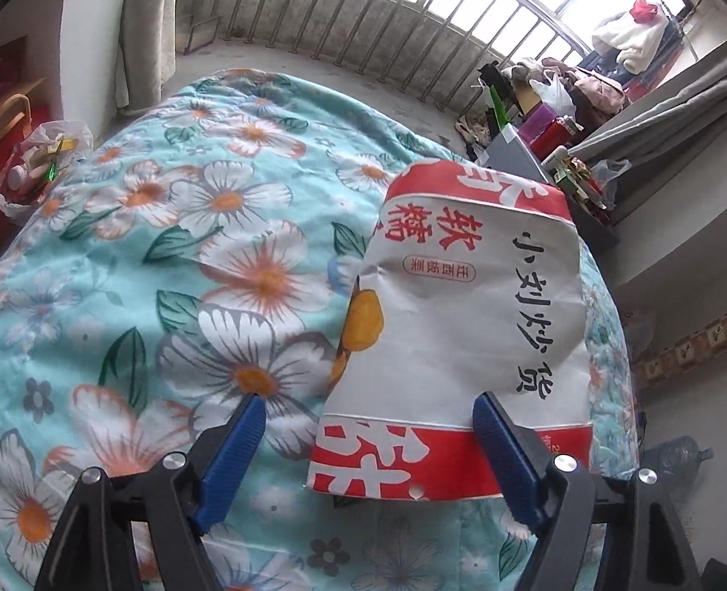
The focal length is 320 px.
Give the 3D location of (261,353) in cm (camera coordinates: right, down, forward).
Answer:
(-4.4, 2.5, 13.0)

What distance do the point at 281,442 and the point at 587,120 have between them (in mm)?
1712

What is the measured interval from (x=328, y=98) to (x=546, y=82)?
4.483ft

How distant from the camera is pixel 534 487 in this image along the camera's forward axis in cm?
6.3

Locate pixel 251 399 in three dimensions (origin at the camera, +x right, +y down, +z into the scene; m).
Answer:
(-0.041, 0.037, 0.105)

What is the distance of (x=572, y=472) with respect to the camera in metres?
0.061

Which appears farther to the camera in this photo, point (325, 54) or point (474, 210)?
point (325, 54)

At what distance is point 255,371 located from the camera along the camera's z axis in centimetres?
12.6

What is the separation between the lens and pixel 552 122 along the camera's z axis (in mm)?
807

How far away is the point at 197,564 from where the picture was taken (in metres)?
0.037

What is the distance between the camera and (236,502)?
0.096m

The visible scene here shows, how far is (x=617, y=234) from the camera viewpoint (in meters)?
0.989

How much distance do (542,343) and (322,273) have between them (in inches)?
4.53

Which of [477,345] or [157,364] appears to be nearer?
[157,364]

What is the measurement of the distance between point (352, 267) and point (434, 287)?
5.8cm

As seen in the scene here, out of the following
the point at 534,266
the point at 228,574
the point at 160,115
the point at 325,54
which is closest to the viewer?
the point at 228,574

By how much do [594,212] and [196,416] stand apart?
1.259 m

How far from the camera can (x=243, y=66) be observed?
1256mm

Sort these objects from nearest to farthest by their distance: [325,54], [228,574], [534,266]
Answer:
1. [228,574]
2. [534,266]
3. [325,54]

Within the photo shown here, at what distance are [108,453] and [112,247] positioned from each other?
0.320 feet

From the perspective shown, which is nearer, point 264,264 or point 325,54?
point 264,264

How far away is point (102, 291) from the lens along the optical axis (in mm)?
109

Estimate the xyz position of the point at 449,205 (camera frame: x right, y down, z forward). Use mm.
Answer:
(43, -46, 153)
